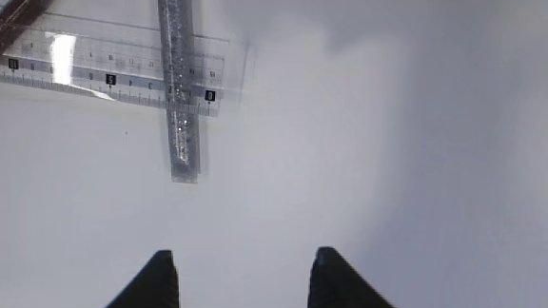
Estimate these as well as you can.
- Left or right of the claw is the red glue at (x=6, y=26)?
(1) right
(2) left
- (2) left
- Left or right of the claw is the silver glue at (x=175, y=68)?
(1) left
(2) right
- (1) left
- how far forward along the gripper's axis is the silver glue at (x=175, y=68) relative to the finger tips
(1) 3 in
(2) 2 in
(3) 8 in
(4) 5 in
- (4) 5 in
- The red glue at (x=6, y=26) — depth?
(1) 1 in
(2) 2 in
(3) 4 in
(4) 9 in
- (4) 9 in
